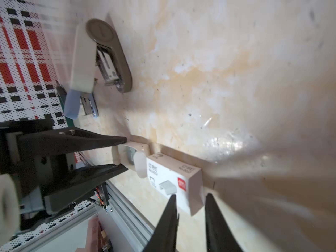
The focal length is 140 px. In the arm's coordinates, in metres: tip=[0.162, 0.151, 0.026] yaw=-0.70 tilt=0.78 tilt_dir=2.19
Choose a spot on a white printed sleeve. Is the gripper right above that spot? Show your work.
White printed sleeve: pixel (172, 178)
Spot straight below the gripper: (205, 188)
Gap right in the picture ~ -0.020 m
Gap up in the picture ~ 0.005 m
Picture right, in the arm's axes = (cos(yaw), sin(yaw)) = (cos(-0.70), sin(-0.70)) = (0.765, -0.644)
Picture up, in the arm's axes = (-sin(yaw), cos(yaw)) = (0.644, 0.765)
Move = gap right * picture right + gap up * picture up = -0.020 * (0.765, -0.644) + 0.005 * (0.644, 0.765) = (-0.012, 0.017) m
New position = tip + move = (0.162, 0.151) + (-0.012, 0.017) = (0.150, 0.168) m
Length of the move = sqrt((-0.012)**2 + 0.017**2) = 0.021 m
Lined up (within 0.02 m)? 0.021 >= 0.02, so no
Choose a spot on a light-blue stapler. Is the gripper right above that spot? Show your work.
Light-blue stapler: pixel (73, 104)
Spot straight below the gripper: (205, 188)
Gap right in the picture ~ -0.255 m
Gap up in the picture ~ 0.035 m
Picture right, in the arm's axes = (cos(yaw), sin(yaw)) = (cos(-0.70), sin(-0.70)) = (0.765, -0.644)
Picture up, in the arm's axes = (-sin(yaw), cos(yaw)) = (0.644, 0.765)
Move = gap right * picture right + gap up * picture up = -0.255 * (0.765, -0.644) + 0.035 * (0.644, 0.765) = (-0.173, 0.191) m
New position = tip + move = (0.162, 0.151) + (-0.173, 0.191) = (-0.011, 0.342) m
Length of the move = sqrt((-0.173)**2 + 0.191**2) = 0.258 m
Lined up (within 0.02 m)? 0.258 >= 0.02, so no
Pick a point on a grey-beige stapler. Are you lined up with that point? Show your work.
Grey-beige stapler: pixel (98, 57)
Spot straight below the gripper: (205, 188)
Gap right in the picture ~ -0.117 m
Gap up in the picture ~ 0.094 m
Picture right, in the arm's axes = (cos(yaw), sin(yaw)) = (cos(-0.70), sin(-0.70)) = (0.765, -0.644)
Picture up, in the arm's axes = (-sin(yaw), cos(yaw)) = (0.644, 0.765)
Move = gap right * picture right + gap up * picture up = -0.117 * (0.765, -0.644) + 0.094 * (0.644, 0.765) = (-0.029, 0.147) m
New position = tip + move = (0.162, 0.151) + (-0.029, 0.147) = (0.133, 0.298) m
Length of the move = sqrt((-0.029)**2 + 0.147**2) = 0.150 m
Lined up (within 0.02 m)? 0.150 >= 0.02, so no
